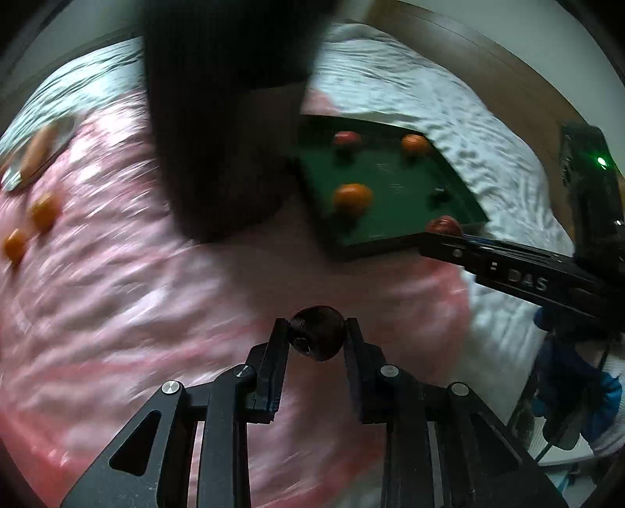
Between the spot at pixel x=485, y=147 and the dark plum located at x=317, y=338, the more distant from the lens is the spot at pixel x=485, y=147.
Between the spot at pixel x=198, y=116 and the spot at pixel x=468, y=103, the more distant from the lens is the spot at pixel x=468, y=103.
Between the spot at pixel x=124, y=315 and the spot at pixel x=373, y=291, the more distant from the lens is the spot at pixel x=373, y=291.
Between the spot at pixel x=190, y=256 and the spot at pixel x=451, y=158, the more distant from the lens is the spot at pixel x=451, y=158.
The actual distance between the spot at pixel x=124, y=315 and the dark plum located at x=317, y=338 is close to 5.9 in.
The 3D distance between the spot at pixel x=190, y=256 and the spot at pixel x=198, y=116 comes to 4.7 in.
